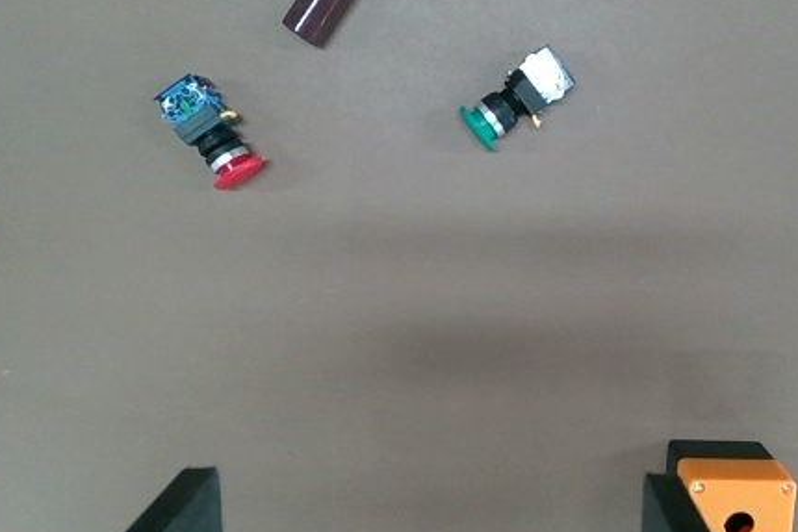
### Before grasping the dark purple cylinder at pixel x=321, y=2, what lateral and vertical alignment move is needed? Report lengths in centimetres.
9.8 left, then 17.5 up

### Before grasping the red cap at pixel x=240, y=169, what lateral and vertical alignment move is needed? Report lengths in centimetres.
15.9 left, then 6.0 up

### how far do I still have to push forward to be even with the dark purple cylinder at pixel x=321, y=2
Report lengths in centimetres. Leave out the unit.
35.1

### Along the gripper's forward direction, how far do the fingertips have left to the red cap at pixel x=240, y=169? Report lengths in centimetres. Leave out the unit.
35.5

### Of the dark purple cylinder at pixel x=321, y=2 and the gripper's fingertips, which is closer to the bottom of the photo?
the gripper's fingertips

